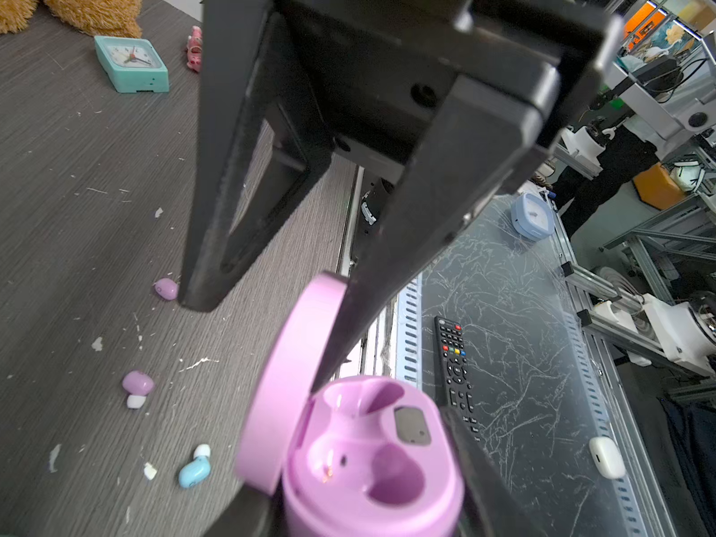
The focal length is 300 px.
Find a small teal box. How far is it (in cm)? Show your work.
Position in the image: (130, 60)
Edges: (131, 38), (131, 92)
Size in the image = 92 - 38 = 54 px
True size ≈ 7.0 cm
Depth = focal length × true size / size in the image = 300 × 7.0 / 54 = 38.9 cm
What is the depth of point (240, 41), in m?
0.076
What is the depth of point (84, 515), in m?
0.203
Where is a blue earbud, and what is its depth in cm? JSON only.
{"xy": [195, 470], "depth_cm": 23.2}
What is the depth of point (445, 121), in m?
0.071
